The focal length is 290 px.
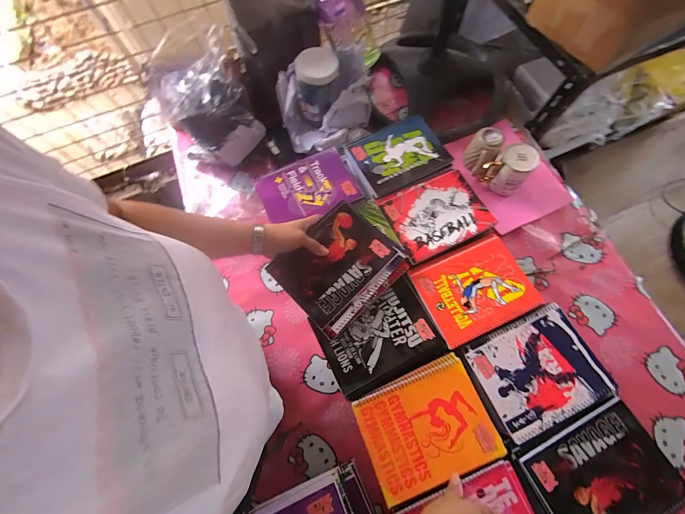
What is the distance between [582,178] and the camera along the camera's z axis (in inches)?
39.38

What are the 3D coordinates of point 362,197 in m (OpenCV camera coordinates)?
(0.043, -0.125, 0.612)

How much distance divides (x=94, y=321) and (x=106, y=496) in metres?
0.102

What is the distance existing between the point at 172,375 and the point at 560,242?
77.9 cm

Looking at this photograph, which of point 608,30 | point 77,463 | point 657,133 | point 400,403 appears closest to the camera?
point 77,463

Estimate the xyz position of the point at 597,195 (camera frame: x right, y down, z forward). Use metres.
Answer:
(0.906, -0.218, 1.023)

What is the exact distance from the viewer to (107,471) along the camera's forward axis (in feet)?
0.528

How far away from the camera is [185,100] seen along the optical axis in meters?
0.592

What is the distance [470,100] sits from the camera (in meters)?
0.787

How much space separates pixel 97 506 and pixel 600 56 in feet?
3.168

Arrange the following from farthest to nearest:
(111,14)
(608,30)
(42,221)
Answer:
(111,14) > (608,30) > (42,221)

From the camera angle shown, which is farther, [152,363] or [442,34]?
[442,34]

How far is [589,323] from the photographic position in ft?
1.973

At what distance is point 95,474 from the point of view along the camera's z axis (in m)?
0.156

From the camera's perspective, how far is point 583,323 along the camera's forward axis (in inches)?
23.70

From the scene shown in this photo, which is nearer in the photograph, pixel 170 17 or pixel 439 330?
pixel 439 330

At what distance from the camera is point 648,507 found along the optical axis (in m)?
0.420

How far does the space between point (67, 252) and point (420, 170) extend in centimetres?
59.4

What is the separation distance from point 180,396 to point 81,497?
7.1 cm

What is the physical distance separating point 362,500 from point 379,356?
8.89 inches

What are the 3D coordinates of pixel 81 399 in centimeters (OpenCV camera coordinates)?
(-14.8, 8.1, 16.5)

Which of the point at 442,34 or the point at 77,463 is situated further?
the point at 442,34

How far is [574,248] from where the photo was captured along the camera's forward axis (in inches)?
25.74
